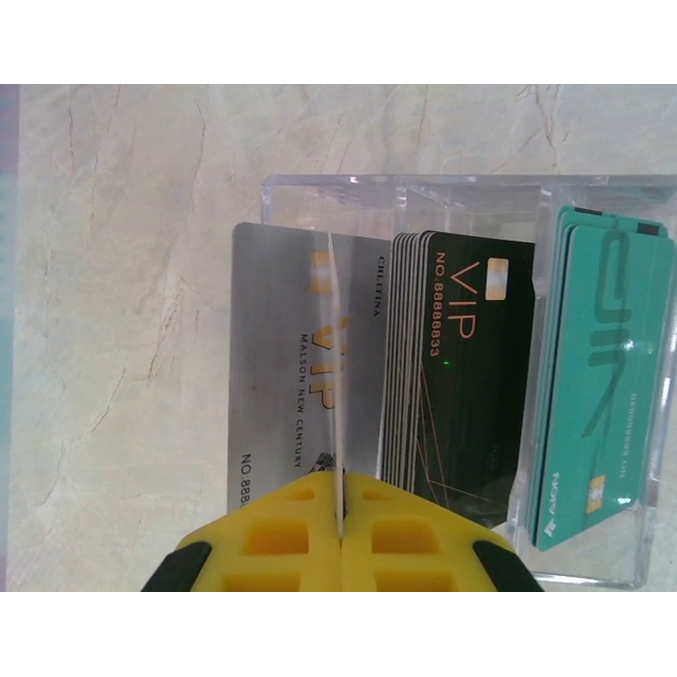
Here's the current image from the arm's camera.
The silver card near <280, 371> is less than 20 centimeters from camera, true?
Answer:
yes
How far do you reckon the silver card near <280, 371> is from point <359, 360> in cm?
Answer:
2.3
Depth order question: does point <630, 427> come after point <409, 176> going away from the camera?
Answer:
no
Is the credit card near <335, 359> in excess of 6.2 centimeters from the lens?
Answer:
yes
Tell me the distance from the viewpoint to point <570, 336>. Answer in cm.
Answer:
10.5
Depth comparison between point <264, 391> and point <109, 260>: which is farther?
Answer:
point <109, 260>
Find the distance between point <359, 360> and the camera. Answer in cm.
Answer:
11.7
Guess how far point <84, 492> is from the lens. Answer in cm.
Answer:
22.6
